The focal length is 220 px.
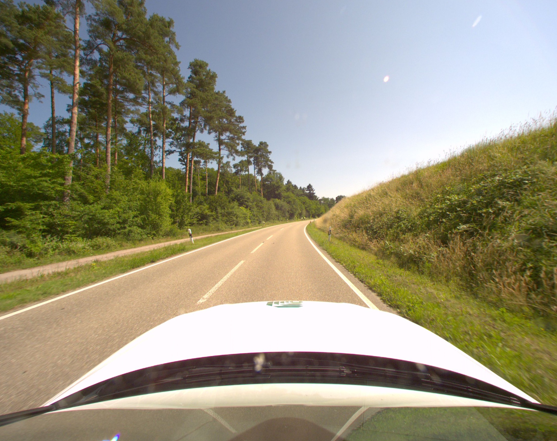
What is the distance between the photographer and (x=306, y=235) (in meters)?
19.6

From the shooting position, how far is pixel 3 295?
4.80 m

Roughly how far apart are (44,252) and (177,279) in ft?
38.6

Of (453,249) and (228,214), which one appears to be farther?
(228,214)

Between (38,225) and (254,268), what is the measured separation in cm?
1294

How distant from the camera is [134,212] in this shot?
21115 millimetres

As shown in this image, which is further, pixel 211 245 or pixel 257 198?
pixel 257 198

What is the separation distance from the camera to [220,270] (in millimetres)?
6652

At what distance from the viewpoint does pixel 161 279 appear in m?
5.71

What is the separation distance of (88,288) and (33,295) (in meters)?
0.83

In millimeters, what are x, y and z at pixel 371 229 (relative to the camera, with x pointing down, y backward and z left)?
(452, -11888, -4989)

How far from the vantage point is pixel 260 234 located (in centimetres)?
2067

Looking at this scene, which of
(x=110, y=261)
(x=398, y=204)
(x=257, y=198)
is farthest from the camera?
(x=257, y=198)

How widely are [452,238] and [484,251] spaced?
665 millimetres

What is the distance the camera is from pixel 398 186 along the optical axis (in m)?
16.2

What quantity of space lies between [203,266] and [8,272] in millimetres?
8697

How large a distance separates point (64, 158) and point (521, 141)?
23478 mm

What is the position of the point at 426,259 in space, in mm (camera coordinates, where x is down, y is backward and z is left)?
(1007, -5814, -3913)

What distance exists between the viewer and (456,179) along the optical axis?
378 inches

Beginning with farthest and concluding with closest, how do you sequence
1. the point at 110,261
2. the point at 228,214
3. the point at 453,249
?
the point at 228,214 > the point at 110,261 > the point at 453,249

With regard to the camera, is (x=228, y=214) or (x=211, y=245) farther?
(x=228, y=214)

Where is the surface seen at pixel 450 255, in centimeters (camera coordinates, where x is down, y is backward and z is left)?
(87, -556, -435)

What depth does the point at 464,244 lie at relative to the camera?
5.53 meters
